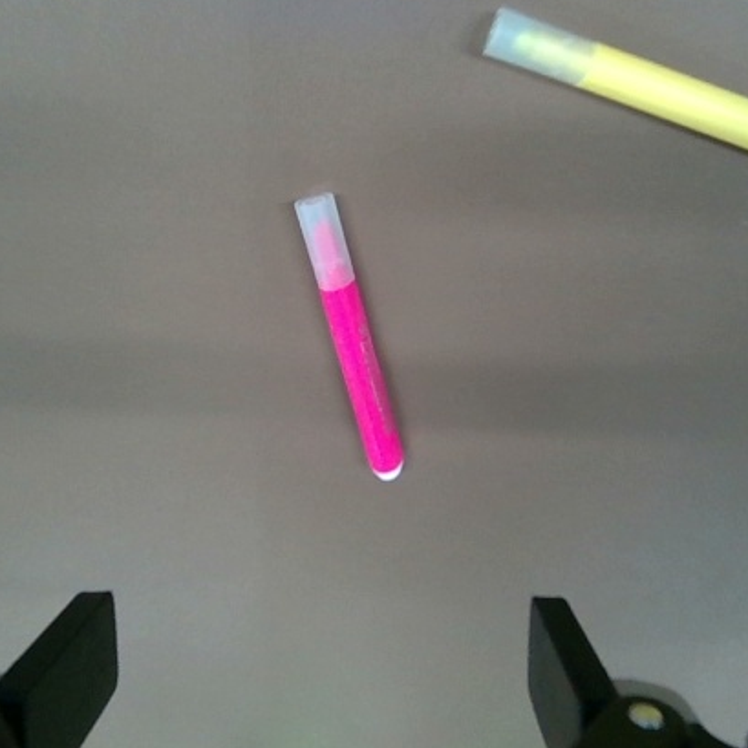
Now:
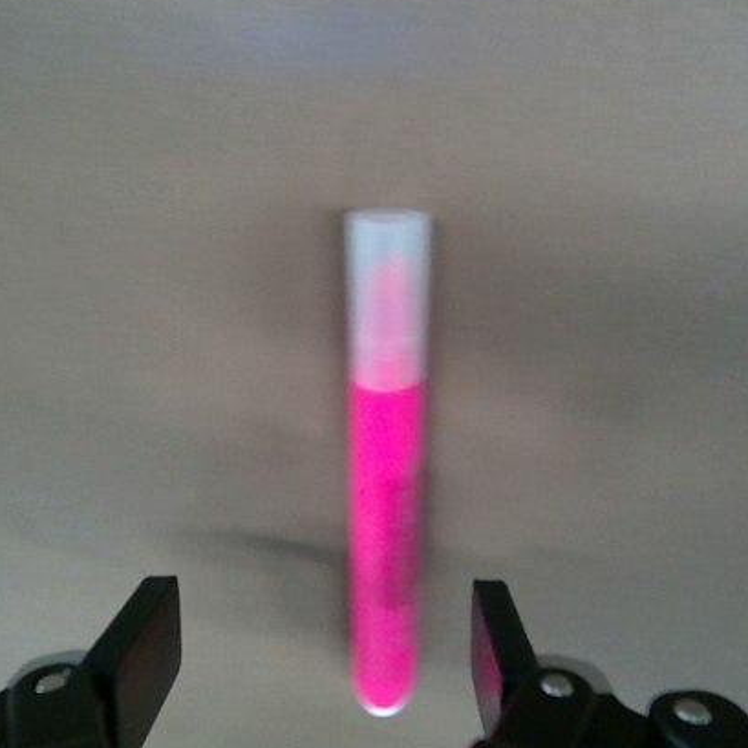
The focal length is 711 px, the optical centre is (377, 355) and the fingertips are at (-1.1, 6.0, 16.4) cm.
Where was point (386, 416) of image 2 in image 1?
[341, 302]
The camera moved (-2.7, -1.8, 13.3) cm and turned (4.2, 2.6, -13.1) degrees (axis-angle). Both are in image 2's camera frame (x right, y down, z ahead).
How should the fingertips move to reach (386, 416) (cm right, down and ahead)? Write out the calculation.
Same point in image 1: (341, 302)
Lens distortion: small
Corrected for the turn = (341, 302) rotated by (-4.2, -2.6, 13.1) degrees = (316, 343)
Shift in y = 343 - 416 = -73 px
Pixels from centre = 343 - 355 = -12 px
Depth = (focal length * move down - pixels from centre * move ahead) / shift = (711 * (-1.8) - (-12) * 13.3) / (-73) = (-1279.8 - (-159.6)) / (-73) = -1120.2 / (-73) = 15.3 cm
Right of the camera = (x - centre x) * depth / focal length = (386 - 377) * 15.3 / 711 = 0.2 cm
Down from the camera = (y - centre y) * depth / focal length = (416 - 355) * 15.3 / 711 = 1.3 cm
Offset = (right, down, depth) - fingertips = (0.2, 1.3, 15.3) - (-1.1, 6.0, 16.4) = (1.3, -4.7, -1.1) cm
Would the fingertips close on that exact spot? no
